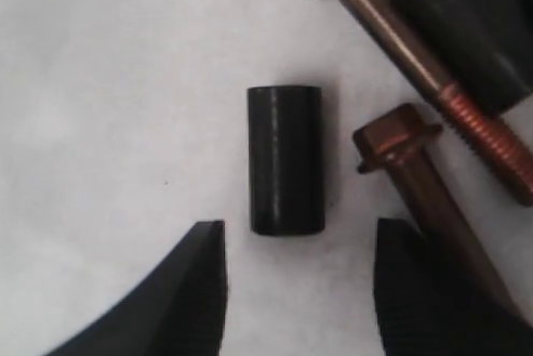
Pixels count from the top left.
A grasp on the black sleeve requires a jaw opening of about 0.7 inches.
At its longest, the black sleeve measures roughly 1.3 inches.
